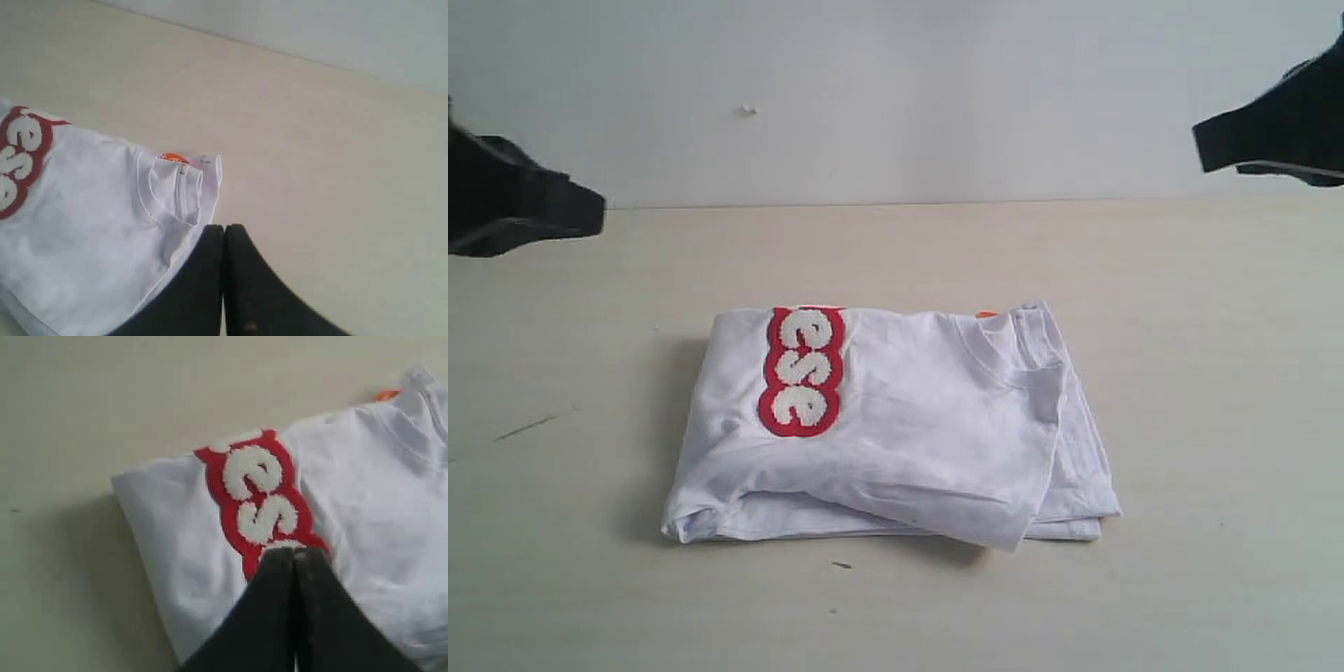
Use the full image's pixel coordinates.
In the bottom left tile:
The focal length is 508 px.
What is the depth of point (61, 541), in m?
0.368
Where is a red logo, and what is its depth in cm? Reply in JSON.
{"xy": [260, 499], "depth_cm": 37.8}
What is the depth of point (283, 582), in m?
0.097
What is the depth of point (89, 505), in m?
0.386
